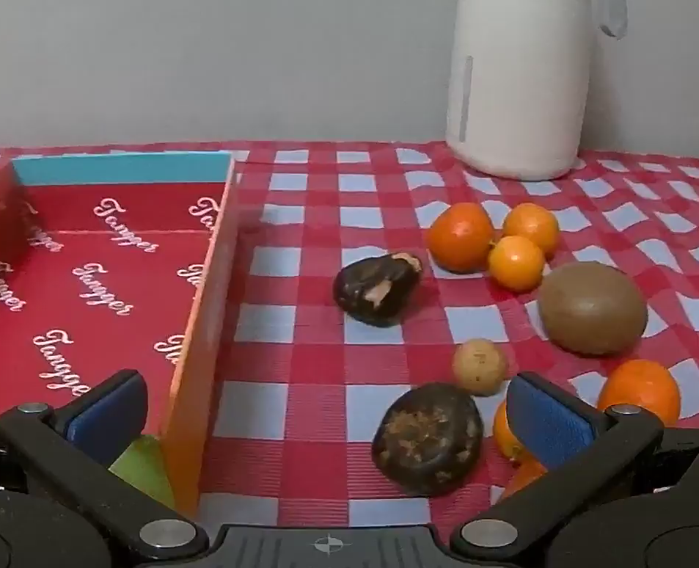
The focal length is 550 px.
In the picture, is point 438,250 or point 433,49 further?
point 433,49

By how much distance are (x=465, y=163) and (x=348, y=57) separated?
171mm

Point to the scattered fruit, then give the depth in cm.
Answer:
(592, 309), 25.3 cm

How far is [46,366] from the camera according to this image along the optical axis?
0.792 ft

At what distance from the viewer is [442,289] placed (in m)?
0.321

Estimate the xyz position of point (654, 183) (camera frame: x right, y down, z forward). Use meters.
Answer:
(0.303, -0.093, 0.476)

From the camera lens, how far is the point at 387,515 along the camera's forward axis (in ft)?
0.629

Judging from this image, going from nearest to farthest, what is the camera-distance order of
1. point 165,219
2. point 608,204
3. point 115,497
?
point 115,497, point 165,219, point 608,204

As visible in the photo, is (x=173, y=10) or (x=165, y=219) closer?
(x=165, y=219)

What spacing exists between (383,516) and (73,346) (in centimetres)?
17.5

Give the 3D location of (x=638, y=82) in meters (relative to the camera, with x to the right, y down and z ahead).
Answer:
(0.342, -0.229, 0.548)

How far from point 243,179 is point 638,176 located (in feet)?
1.259

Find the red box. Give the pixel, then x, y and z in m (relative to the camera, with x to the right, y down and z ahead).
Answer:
(22, 294), at (-0.197, 0.010, 0.290)

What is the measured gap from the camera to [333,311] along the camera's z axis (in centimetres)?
30.0

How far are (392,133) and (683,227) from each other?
12.59 inches

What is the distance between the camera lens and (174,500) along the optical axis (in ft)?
0.514

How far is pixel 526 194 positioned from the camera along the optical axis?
1.445 ft

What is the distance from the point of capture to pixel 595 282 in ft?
0.848

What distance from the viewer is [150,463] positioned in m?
0.145
